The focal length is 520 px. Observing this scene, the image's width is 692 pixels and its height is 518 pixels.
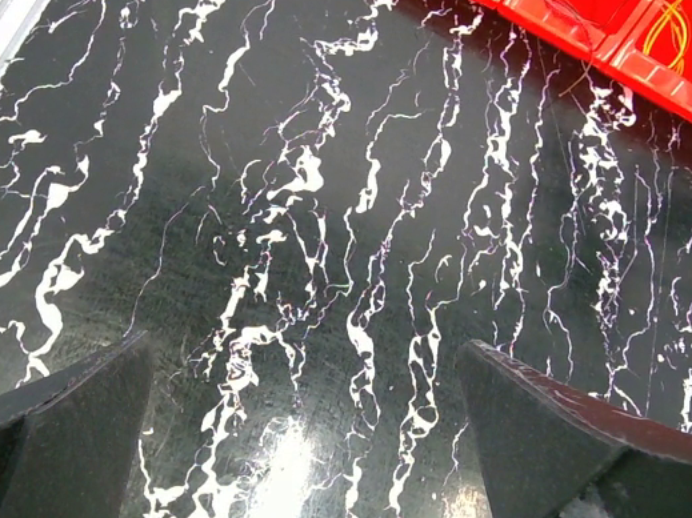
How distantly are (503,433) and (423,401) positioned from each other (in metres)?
0.294

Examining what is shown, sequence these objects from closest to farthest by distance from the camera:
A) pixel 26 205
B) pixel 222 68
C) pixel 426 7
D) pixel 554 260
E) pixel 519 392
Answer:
pixel 519 392, pixel 26 205, pixel 222 68, pixel 554 260, pixel 426 7

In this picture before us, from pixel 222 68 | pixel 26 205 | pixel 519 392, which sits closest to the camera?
pixel 519 392

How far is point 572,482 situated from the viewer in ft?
0.289

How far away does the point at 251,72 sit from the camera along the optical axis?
1.428ft

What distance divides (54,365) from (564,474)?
1.092 feet

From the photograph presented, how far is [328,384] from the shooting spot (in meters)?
0.382

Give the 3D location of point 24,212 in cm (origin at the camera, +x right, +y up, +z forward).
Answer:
(-22.4, 3.3, 34.9)

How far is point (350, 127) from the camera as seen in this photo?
1.478ft

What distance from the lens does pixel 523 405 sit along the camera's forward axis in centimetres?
10.8

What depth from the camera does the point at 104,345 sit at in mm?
341

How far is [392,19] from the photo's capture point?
499mm

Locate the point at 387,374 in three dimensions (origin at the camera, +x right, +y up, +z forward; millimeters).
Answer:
(31, -89, 399)

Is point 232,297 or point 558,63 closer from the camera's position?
point 232,297

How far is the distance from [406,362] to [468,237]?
0.413ft

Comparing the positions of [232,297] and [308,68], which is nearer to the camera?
[232,297]

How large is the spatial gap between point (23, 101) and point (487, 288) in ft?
1.281

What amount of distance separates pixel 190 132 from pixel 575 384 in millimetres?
381

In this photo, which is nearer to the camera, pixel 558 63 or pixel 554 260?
pixel 554 260

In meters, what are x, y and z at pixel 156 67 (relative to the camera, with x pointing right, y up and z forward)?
(-0.151, 0.152, 0.410)

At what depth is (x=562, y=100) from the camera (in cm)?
53.6

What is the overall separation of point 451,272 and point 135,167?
0.265 metres

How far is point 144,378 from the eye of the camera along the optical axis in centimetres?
13.6
